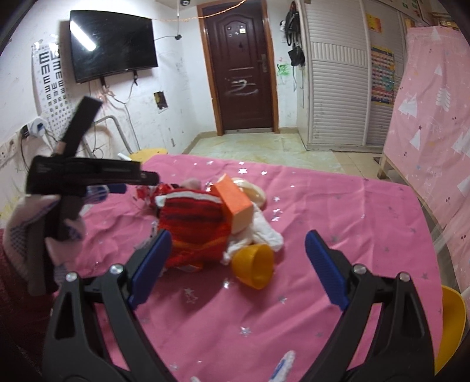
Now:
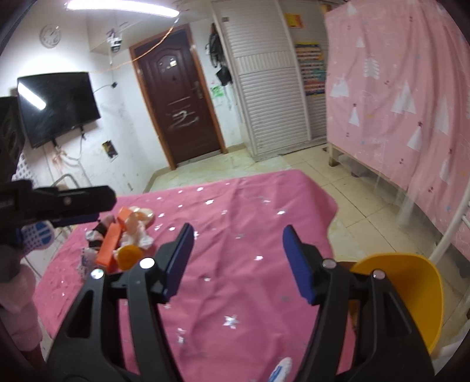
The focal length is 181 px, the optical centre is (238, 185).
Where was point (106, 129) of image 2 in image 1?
[160, 80]
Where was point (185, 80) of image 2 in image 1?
[252, 50]
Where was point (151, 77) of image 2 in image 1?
[216, 39]
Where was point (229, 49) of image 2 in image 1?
[307, 31]
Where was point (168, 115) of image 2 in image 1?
[227, 81]
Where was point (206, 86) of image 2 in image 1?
[273, 61]
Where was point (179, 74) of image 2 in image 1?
[246, 43]
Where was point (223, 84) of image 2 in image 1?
[293, 64]
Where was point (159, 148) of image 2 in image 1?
[210, 110]
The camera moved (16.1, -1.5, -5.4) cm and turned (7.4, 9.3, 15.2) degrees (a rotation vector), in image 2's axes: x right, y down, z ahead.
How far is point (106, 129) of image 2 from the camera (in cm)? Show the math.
Match in image 1: (160, 80)
Lens distortion: too large to triangulate
Depth ≈ 153.8 cm
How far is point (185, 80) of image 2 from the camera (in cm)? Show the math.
Match in image 1: (252, 50)
Lens distortion: too large to triangulate
Depth ≈ 215.3 cm
